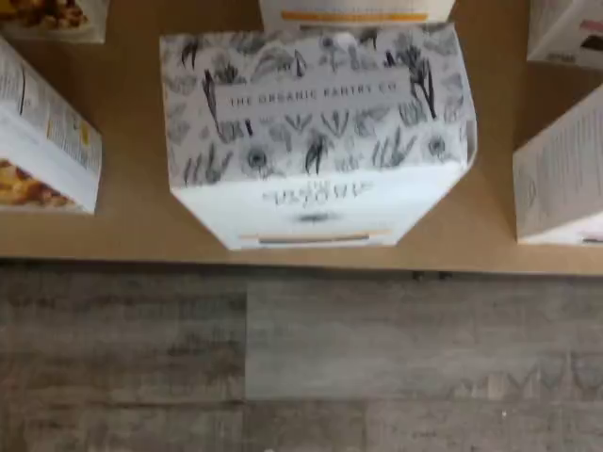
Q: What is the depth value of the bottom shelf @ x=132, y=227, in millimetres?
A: 404 mm
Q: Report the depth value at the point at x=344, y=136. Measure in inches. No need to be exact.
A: 9 in
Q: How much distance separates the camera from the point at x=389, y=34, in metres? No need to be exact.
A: 0.22 m
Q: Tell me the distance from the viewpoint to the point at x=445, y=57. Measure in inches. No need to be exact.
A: 9 in
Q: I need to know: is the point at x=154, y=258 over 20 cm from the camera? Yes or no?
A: yes
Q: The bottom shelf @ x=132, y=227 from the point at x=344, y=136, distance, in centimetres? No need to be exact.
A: 23 cm
